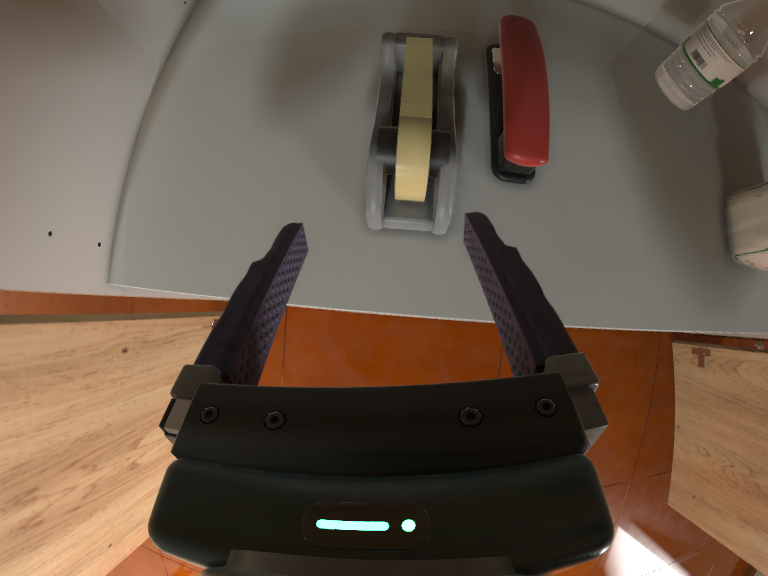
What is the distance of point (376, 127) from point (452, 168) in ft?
0.195

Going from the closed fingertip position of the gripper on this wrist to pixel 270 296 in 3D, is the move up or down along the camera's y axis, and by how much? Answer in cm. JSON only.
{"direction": "down", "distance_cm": 3.2}

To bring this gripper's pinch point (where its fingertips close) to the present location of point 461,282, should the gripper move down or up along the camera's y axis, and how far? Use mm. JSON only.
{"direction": "down", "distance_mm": 25}

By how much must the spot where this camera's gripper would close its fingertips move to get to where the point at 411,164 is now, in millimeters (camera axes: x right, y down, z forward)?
(16, -42, 16)

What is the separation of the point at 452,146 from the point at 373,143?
5.1 centimetres

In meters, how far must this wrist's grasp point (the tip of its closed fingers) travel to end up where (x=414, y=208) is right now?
0.066

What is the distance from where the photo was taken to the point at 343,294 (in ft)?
0.802

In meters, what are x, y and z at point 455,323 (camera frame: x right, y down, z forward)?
(0.150, 0.075, 0.683)

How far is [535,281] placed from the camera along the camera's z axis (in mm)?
106

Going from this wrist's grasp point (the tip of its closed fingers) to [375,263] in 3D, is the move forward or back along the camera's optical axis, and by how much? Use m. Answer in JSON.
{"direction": "forward", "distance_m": 0.079}

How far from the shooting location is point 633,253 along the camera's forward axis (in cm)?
23.6

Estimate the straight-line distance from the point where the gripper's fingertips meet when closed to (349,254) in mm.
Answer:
84

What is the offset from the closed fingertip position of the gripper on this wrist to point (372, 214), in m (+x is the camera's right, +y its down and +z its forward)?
(-0.008, -0.020, 0.051)

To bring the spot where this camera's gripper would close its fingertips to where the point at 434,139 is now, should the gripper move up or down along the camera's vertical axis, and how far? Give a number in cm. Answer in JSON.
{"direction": "up", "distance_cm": 6.4}

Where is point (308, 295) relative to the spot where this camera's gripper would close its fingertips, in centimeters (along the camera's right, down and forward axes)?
(-5.7, 3.4, 8.0)

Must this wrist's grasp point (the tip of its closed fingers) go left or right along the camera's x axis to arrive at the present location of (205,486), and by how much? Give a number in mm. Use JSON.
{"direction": "left", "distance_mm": 31}

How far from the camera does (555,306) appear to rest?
0.237 meters

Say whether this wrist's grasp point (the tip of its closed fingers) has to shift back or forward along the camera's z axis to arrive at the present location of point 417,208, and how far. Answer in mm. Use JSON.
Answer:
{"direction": "forward", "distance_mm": 57}

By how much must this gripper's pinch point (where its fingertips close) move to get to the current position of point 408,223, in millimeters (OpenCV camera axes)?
(17, -16, 59)

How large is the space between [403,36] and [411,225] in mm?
147
